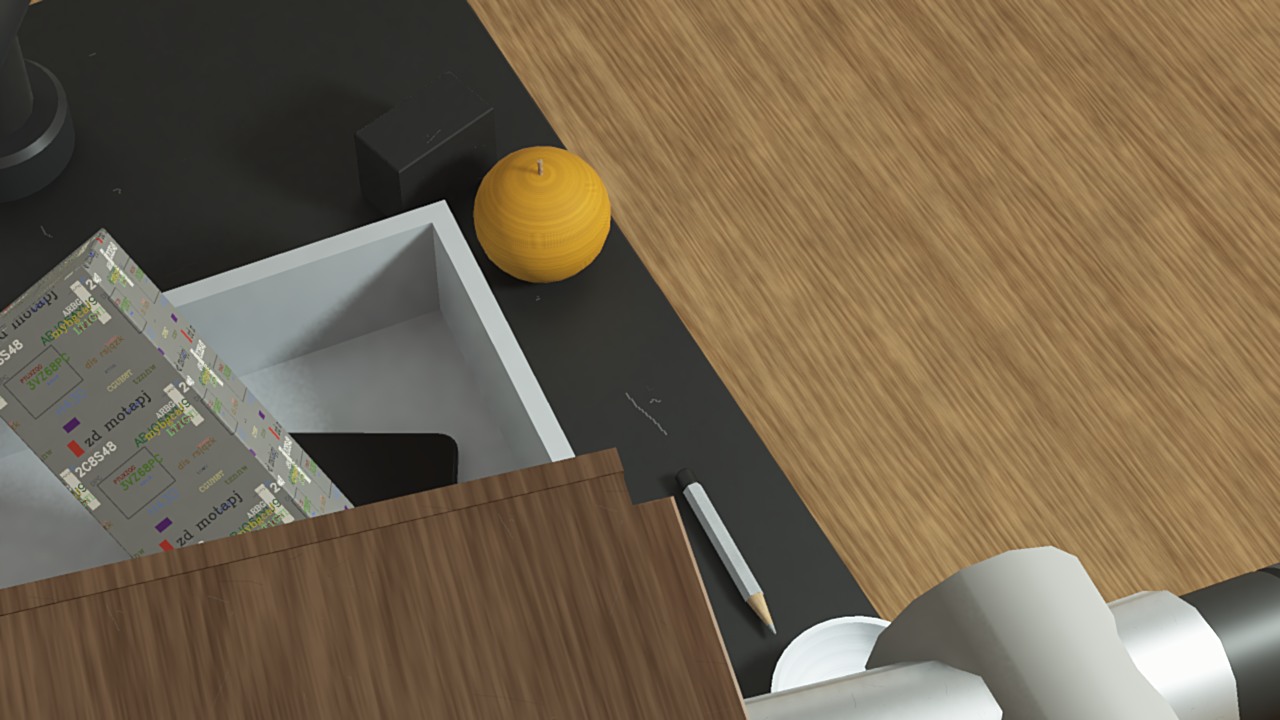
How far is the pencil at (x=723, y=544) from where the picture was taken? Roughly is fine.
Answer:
5 ft
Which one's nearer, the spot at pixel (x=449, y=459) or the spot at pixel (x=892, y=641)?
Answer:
The spot at pixel (x=892, y=641)
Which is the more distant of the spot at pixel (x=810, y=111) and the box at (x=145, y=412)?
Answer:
The spot at pixel (x=810, y=111)
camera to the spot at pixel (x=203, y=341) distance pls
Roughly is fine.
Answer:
4 ft
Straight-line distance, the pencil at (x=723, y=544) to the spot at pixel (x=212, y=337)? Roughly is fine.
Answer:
1 ft
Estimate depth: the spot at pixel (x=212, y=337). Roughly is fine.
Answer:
5 ft
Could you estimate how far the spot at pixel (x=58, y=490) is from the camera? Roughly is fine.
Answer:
5 ft
